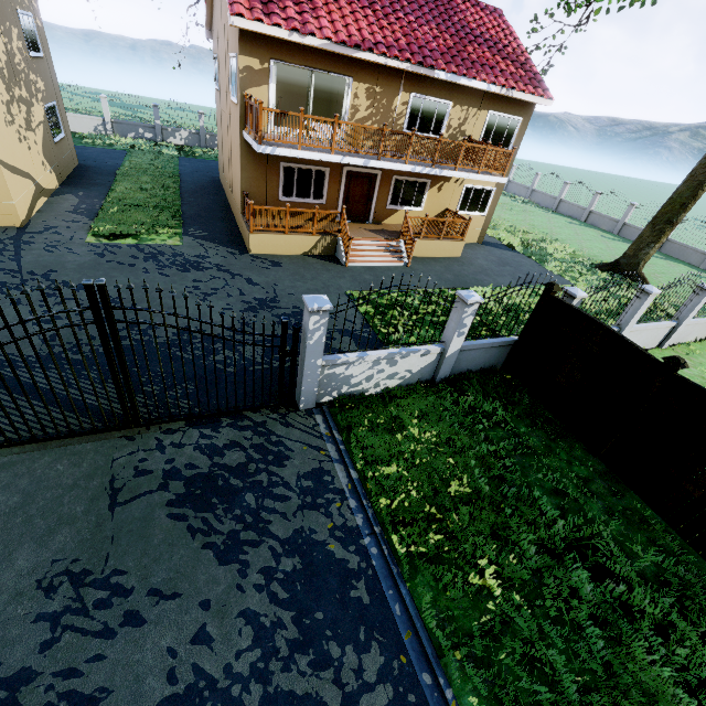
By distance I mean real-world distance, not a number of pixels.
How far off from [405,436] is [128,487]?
483 centimetres

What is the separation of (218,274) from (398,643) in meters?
10.8

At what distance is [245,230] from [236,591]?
40.3 ft

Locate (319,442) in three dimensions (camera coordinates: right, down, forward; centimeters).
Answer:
(-65, 174, 682)

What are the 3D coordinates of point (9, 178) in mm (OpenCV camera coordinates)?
(-11111, -5654, 11414)

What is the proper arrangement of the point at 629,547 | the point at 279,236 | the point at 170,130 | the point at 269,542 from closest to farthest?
the point at 269,542
the point at 629,547
the point at 279,236
the point at 170,130

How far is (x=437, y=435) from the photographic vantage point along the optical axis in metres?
7.30

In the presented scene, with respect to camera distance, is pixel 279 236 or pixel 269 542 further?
pixel 279 236

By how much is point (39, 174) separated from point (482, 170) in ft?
56.8

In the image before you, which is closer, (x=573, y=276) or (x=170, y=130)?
(x=573, y=276)

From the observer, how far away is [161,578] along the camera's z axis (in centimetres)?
460

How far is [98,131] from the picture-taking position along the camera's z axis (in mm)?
25172

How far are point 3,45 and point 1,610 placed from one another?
17.4m

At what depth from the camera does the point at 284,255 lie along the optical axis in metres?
13.8

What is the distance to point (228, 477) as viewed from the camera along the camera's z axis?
5906mm

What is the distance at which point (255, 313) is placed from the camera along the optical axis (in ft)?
33.2

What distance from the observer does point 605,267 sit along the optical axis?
1914 cm

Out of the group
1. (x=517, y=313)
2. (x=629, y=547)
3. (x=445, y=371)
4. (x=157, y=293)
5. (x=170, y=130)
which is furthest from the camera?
(x=170, y=130)

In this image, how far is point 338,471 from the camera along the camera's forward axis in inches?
251

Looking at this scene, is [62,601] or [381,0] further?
[381,0]

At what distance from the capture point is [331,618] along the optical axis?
15.0ft

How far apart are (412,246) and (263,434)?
35.2 ft

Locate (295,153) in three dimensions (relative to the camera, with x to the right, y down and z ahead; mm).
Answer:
(-1806, -6209, 11008)
